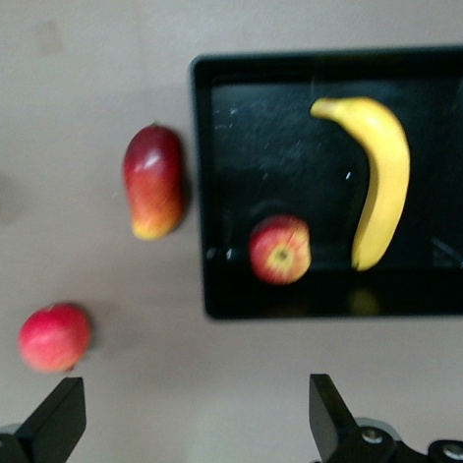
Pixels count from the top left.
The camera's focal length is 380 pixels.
<question>How wide does the hand have to open to take the round red fruit near column 54, row 337?
A: 6.5 inches
B: 13.2 inches
C: 1.6 inches
D: 3.2 inches</question>
<answer>D</answer>
<question>Please report the distance between the lens and the round red fruit near column 54, row 337.
A: 17.1 inches
B: 31.0 inches</question>
<answer>A</answer>
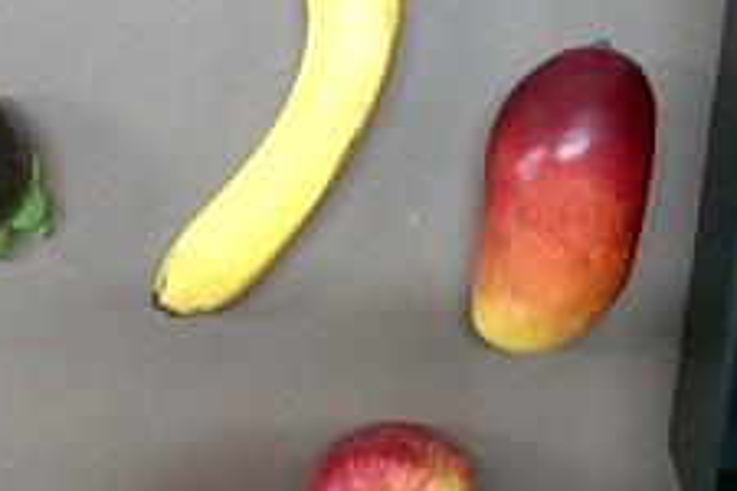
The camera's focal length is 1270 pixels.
<question>How wide does the hand have to open to take the red mango near column 565, row 198?
A: 1.1 inches
B: 2.4 inches</question>
<answer>B</answer>
<question>Please report the distance between the lens and the yellow banana near column 312, row 76.
A: 18.8 inches
B: 32.9 inches</question>
<answer>A</answer>
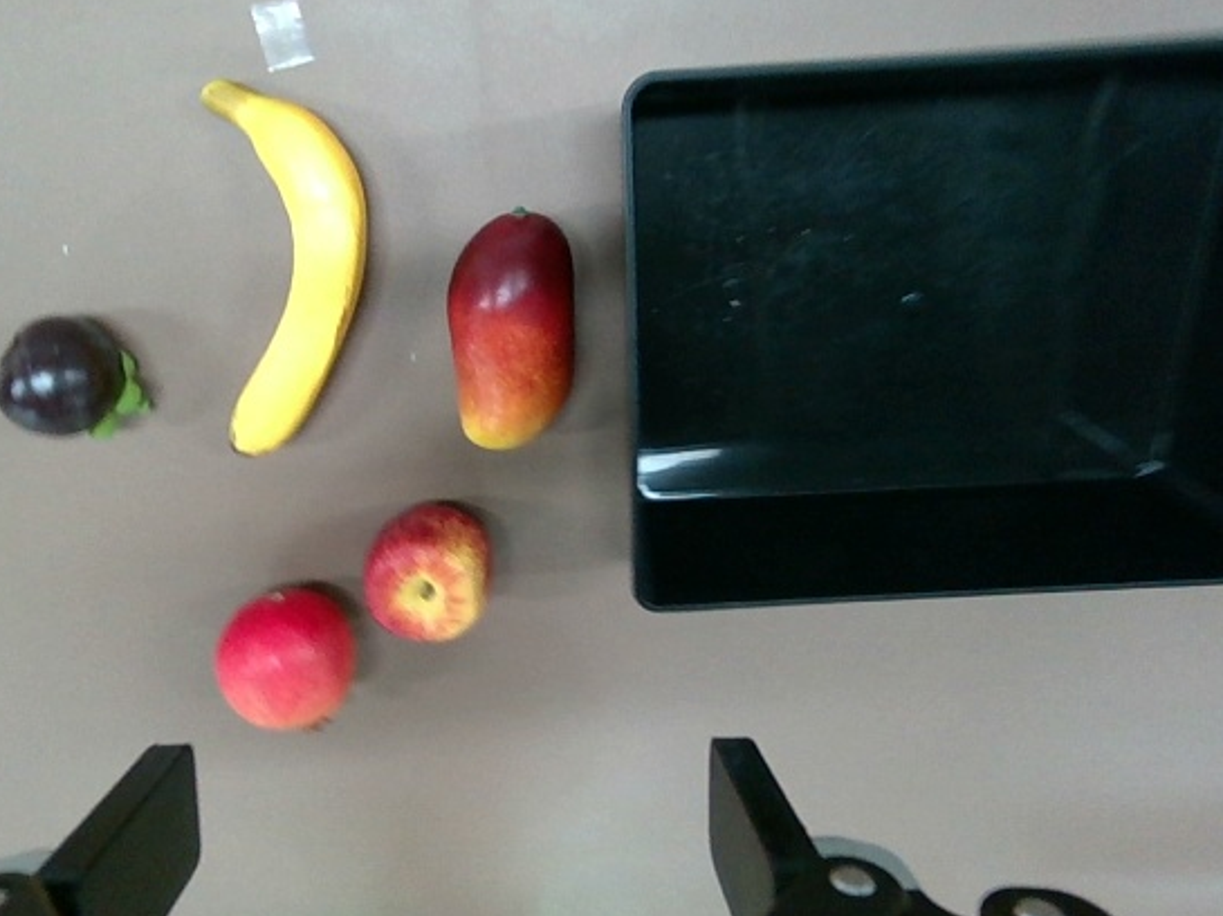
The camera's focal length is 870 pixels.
<question>How wide does the hand have to open to take the red fruit near column 286, row 654?
A: 5.6 inches
B: 3.1 inches</question>
<answer>B</answer>
<question>Please report the distance between the lens and the small paper scrap near column 279, row 30.
A: 16.4 inches
B: 11.5 inches</question>
<answer>A</answer>
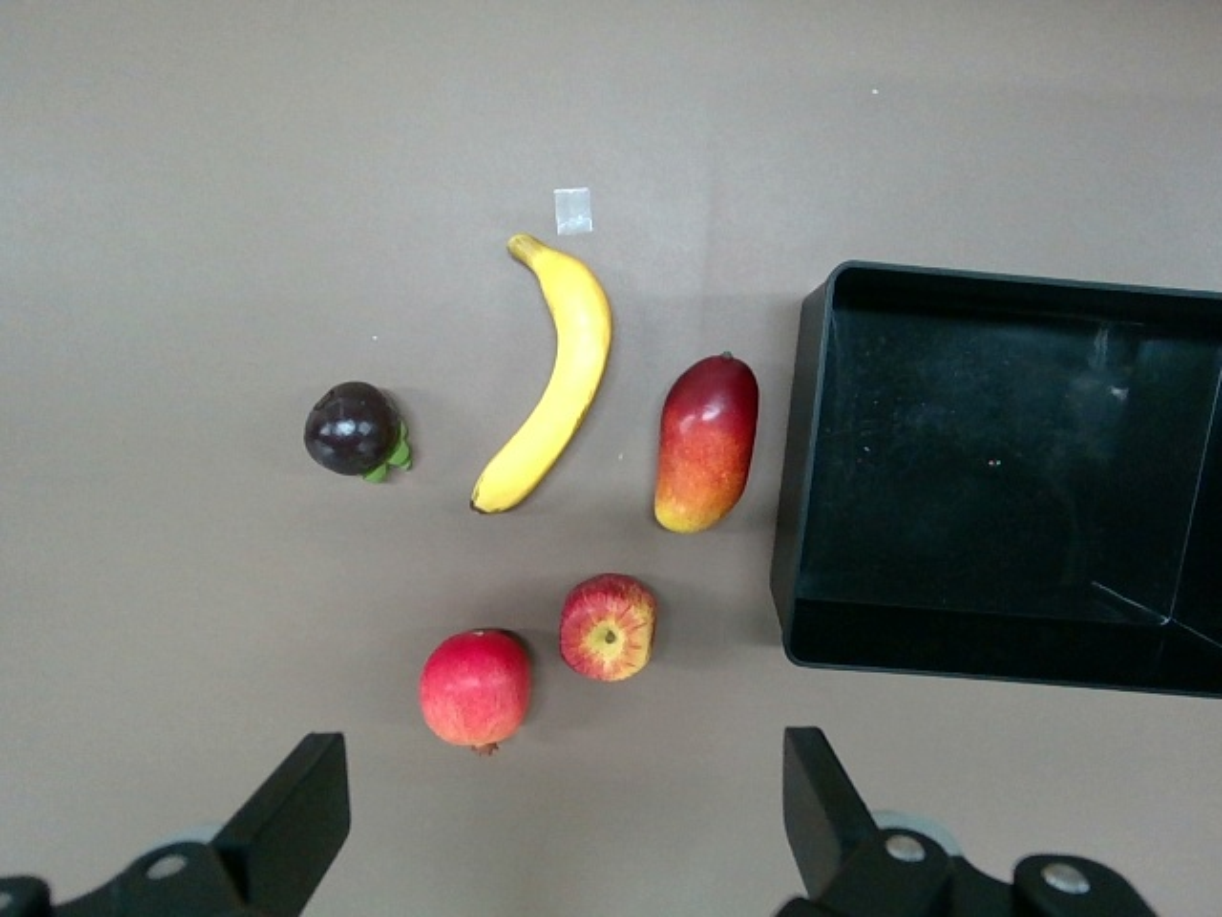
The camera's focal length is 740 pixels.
<question>Please report the distance between the lens and the round red fruit near column 474, row 688.
A: 19.2 inches
B: 39.3 inches
C: 164.0 inches
D: 80.3 inches</question>
<answer>A</answer>
